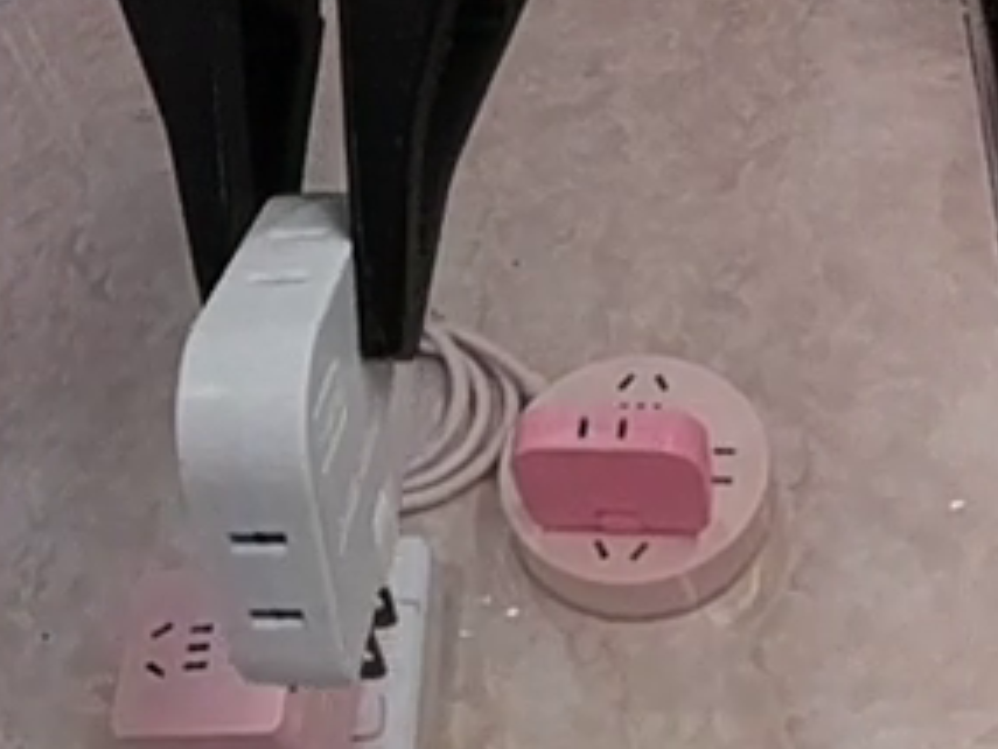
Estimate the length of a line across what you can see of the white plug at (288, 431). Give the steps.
Real span ~ 6.7 cm
Opposite edges: (288, 197), (288, 684)
Span in pixels = 684 - 197 = 487 px
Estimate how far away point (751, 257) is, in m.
0.537
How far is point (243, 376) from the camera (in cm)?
14.3
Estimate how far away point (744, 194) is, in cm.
55.8
